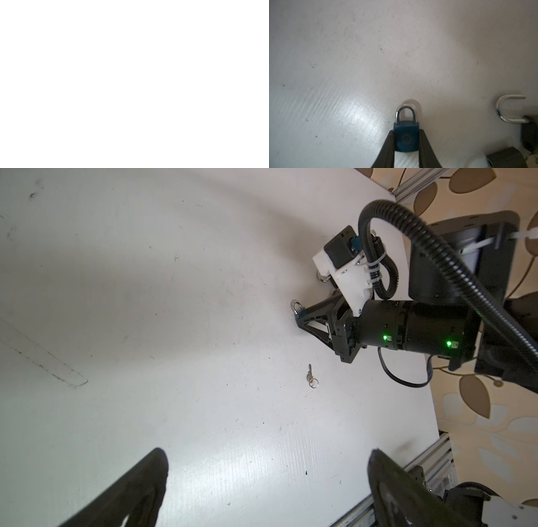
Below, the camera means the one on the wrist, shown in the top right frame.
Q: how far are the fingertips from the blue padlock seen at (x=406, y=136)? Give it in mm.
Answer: 9 millimeters
